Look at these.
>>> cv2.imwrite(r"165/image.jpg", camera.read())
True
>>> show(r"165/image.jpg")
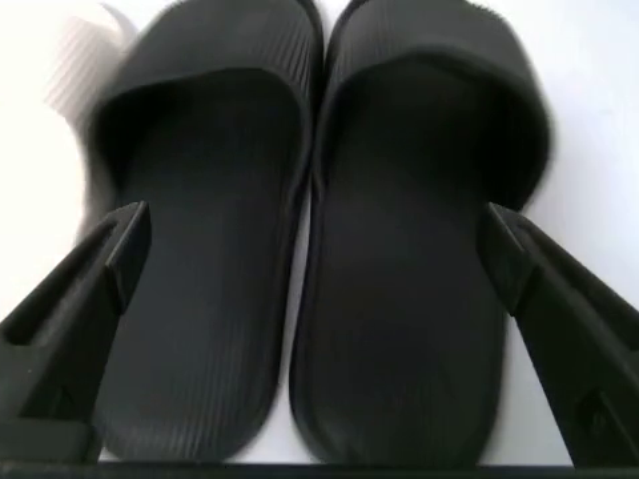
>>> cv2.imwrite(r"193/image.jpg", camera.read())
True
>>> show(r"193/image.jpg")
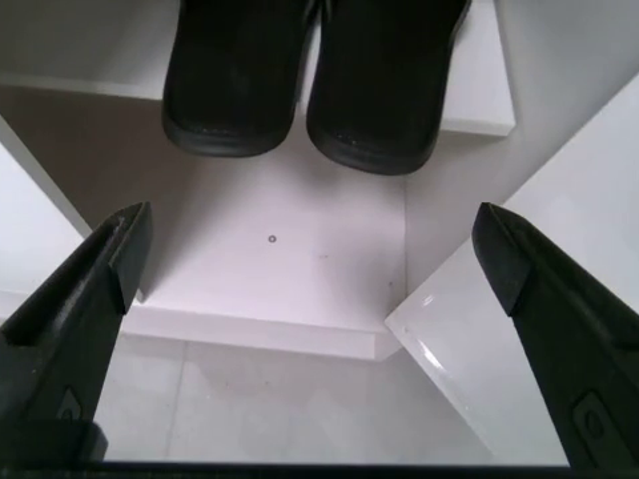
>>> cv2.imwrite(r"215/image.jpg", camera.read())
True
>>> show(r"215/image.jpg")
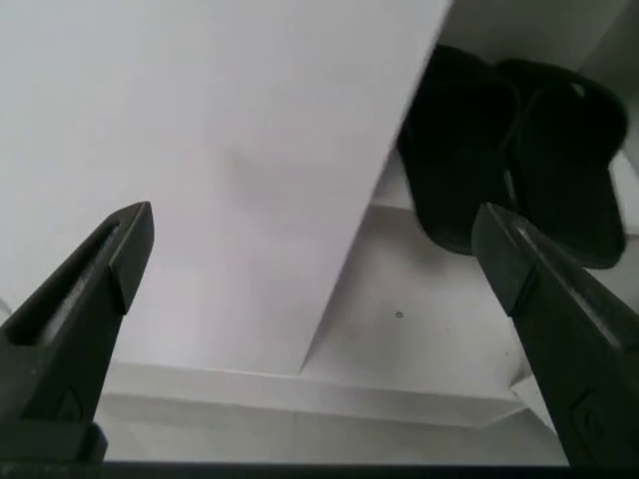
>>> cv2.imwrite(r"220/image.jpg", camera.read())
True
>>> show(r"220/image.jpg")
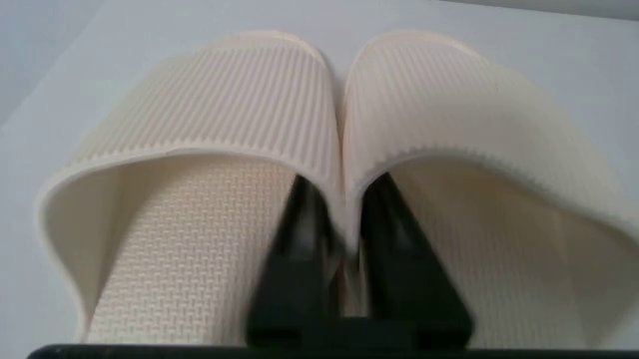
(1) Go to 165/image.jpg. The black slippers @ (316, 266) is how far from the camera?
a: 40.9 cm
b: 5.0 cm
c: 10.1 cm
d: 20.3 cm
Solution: d
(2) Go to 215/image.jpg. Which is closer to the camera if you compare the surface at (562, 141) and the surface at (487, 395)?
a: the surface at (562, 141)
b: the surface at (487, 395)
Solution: a
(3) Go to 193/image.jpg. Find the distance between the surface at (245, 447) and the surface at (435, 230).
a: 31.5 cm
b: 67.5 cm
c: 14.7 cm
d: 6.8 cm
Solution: a
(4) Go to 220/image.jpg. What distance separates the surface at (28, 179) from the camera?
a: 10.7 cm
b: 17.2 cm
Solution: b
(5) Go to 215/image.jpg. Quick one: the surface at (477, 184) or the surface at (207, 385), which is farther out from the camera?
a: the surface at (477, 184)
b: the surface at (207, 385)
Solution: b
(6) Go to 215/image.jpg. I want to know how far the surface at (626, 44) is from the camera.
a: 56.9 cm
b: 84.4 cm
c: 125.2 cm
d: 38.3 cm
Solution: d
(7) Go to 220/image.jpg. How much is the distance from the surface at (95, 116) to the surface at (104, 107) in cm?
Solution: 0.7 cm
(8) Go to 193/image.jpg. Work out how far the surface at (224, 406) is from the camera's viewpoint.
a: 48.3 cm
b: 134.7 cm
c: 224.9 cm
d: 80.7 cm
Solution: a
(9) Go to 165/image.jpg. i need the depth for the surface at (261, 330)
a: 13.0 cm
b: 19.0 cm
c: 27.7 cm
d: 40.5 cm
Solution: b
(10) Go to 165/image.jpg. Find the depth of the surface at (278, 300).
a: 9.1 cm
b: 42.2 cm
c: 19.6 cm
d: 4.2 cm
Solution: c
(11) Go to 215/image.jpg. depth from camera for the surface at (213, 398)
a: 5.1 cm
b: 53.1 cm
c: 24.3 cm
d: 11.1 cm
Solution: b
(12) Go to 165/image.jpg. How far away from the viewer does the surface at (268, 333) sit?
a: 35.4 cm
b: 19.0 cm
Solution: b
